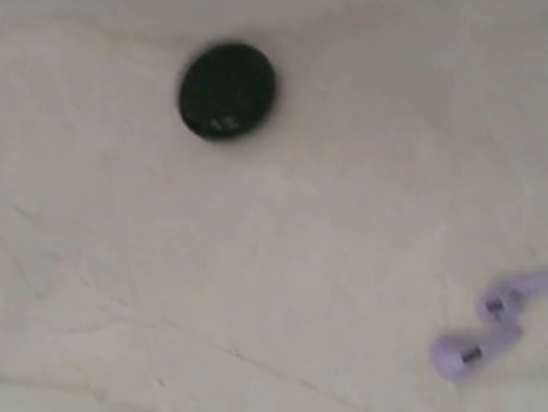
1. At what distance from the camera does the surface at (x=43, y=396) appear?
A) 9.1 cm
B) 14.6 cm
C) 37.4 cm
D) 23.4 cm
C) 37.4 cm
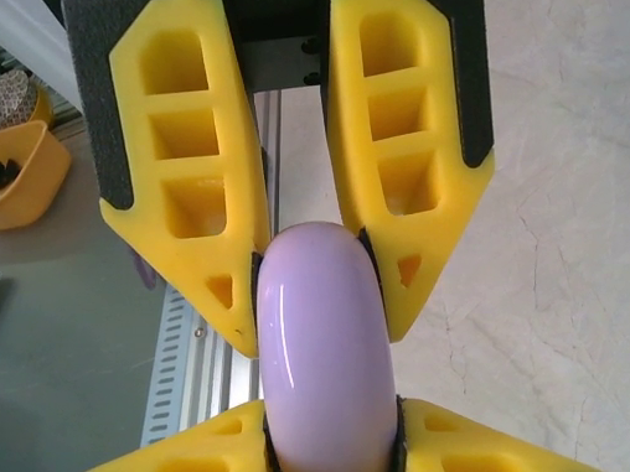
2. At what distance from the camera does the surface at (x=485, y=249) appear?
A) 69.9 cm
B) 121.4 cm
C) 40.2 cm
C) 40.2 cm
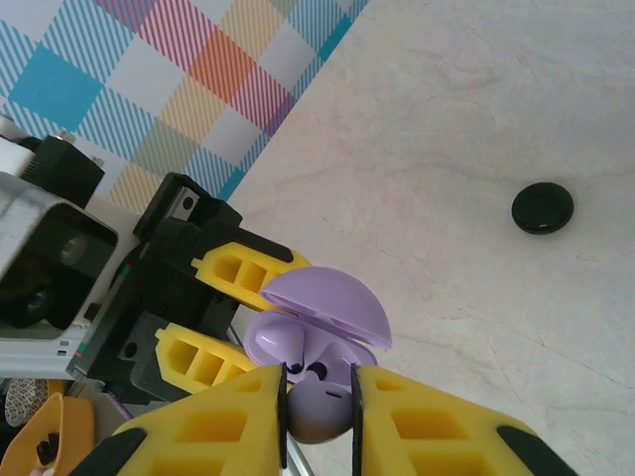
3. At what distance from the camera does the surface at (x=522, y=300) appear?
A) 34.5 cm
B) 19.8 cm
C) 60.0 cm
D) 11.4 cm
A) 34.5 cm
